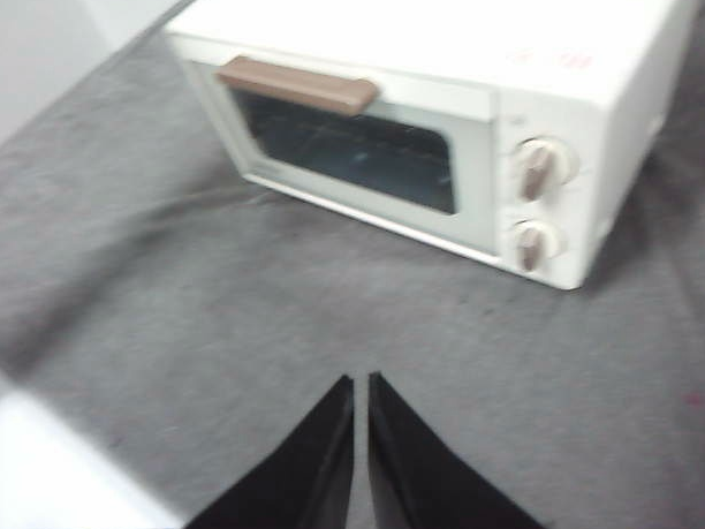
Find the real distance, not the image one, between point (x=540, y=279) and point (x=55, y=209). They're about 0.596 m apart.
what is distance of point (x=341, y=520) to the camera 0.100 m, roughly.
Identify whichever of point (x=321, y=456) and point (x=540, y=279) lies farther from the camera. Point (x=540, y=279), it's more distant.
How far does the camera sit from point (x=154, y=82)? Around 0.804 m.
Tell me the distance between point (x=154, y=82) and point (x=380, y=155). I get 0.519 m.
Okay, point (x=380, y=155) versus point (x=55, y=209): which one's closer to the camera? Point (x=380, y=155) is closer to the camera.
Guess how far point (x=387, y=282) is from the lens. Looks like 0.483 m.
